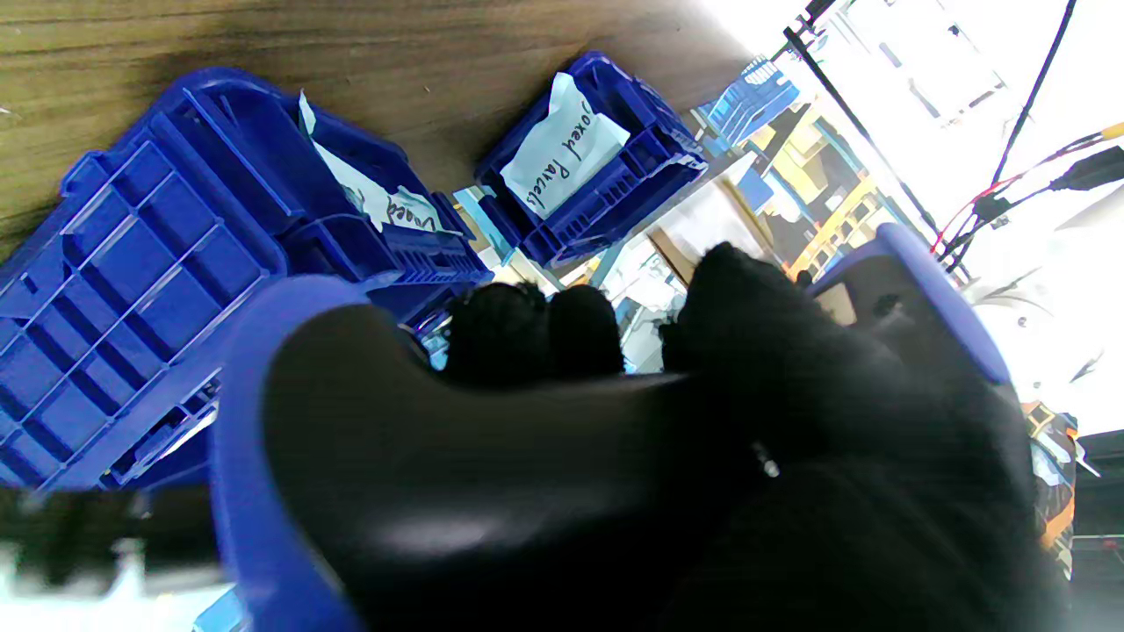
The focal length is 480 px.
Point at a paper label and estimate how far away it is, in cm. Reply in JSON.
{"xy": [566, 152], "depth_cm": 50.4}
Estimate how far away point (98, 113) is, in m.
0.23
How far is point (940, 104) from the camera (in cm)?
275.5
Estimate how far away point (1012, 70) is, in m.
2.52
